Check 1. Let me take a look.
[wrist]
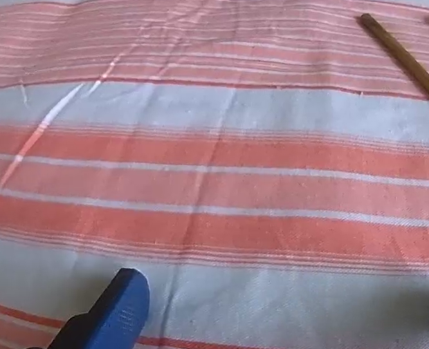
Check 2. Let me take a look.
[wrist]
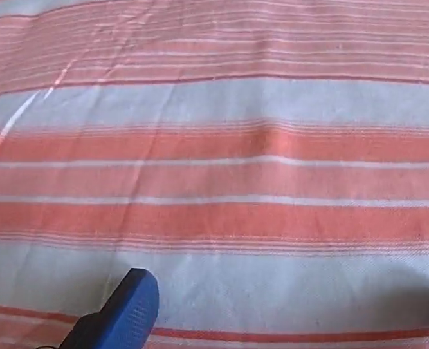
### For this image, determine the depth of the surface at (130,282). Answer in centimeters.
10.8 cm

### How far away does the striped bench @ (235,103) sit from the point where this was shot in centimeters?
16.5 cm

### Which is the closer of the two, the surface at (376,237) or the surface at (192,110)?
the surface at (376,237)

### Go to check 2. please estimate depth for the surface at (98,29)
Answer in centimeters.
21.5 cm

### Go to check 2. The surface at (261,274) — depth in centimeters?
12.1 cm

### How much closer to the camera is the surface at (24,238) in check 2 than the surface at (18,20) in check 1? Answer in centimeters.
9.3 cm

